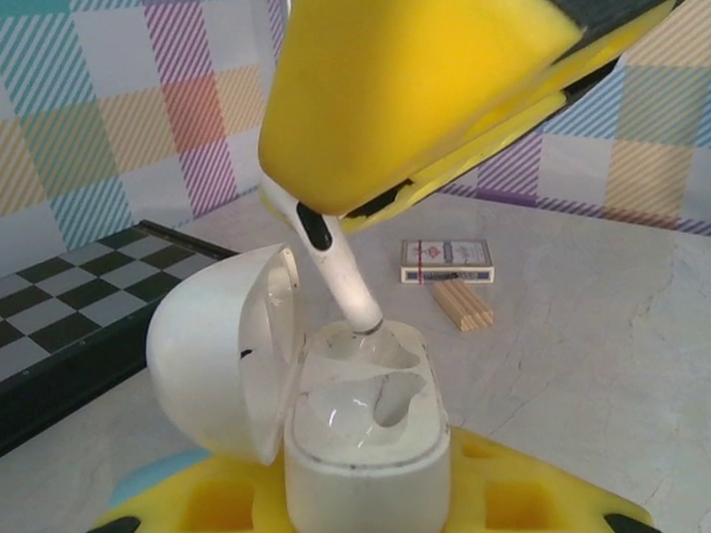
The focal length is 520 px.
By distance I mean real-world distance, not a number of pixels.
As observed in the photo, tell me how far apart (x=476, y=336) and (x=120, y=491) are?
0.276 m

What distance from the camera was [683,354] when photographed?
389 mm

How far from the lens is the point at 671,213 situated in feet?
2.084

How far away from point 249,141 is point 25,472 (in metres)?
0.561

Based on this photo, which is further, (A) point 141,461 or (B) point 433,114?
(A) point 141,461

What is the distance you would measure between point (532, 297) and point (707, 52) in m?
0.348

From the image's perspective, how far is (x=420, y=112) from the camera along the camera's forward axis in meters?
0.060

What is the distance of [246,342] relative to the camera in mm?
63

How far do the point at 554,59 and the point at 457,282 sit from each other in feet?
1.406

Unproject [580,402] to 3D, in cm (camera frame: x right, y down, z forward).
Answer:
(15.4, 9.3, 35.3)

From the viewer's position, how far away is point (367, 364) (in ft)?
0.244

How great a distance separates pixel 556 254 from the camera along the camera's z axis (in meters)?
0.540

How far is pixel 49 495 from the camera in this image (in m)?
0.317

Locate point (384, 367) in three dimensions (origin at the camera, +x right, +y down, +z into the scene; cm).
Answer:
(0.4, 1.4, 7.4)

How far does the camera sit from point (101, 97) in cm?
58.6

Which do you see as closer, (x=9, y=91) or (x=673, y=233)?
(x=9, y=91)

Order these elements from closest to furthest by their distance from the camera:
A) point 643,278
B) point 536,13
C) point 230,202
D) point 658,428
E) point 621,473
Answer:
1. point 536,13
2. point 621,473
3. point 658,428
4. point 643,278
5. point 230,202

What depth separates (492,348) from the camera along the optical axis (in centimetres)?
41.2

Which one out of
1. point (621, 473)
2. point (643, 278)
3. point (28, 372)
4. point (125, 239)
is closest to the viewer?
point (621, 473)

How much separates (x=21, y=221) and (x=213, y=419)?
584 mm

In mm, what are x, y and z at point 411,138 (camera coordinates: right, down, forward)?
(7, -15, 62)

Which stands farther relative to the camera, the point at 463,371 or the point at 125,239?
the point at 125,239

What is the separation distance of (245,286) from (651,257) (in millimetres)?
556
